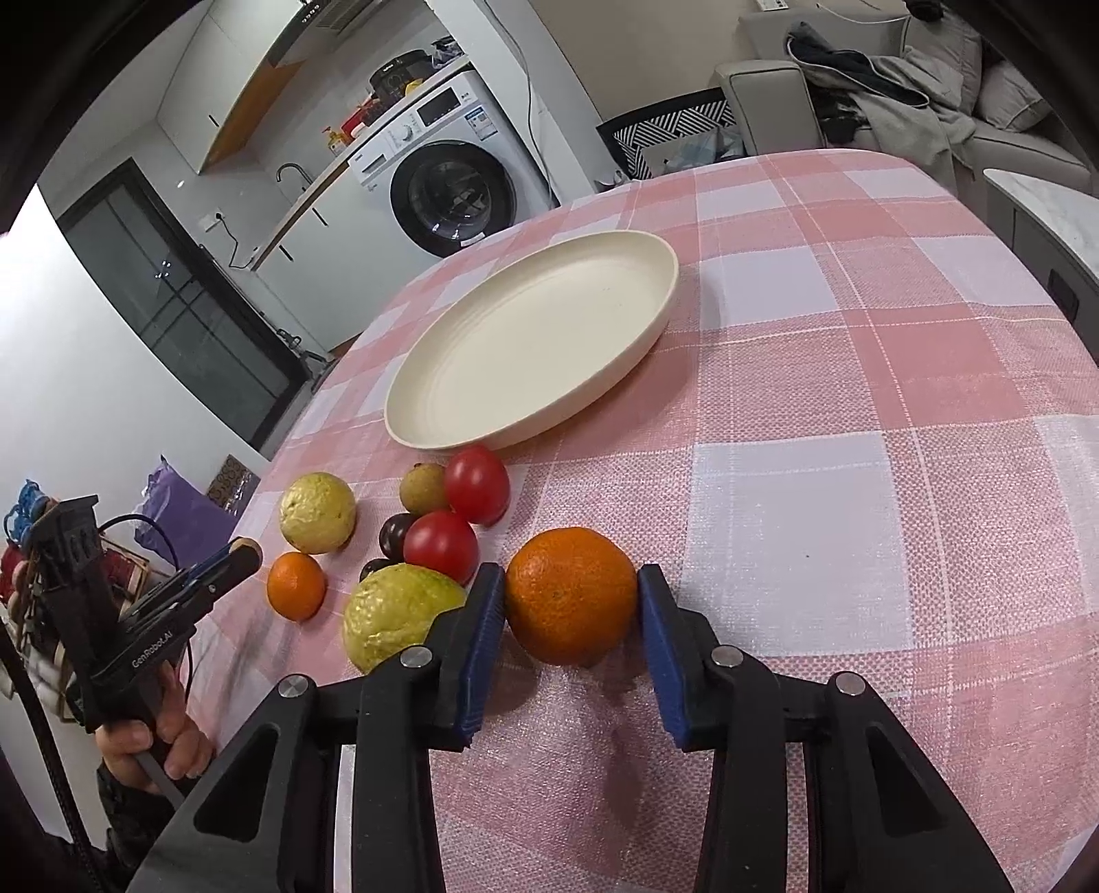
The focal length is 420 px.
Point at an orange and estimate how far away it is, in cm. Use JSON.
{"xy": [570, 602], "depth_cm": 10.2}
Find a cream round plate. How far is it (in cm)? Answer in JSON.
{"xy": [558, 323], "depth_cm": 25.1}
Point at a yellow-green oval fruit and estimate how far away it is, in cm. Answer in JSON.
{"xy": [318, 503], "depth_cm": 20.3}
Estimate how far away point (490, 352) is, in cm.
26.9
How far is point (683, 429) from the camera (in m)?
0.161
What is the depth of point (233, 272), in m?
1.609
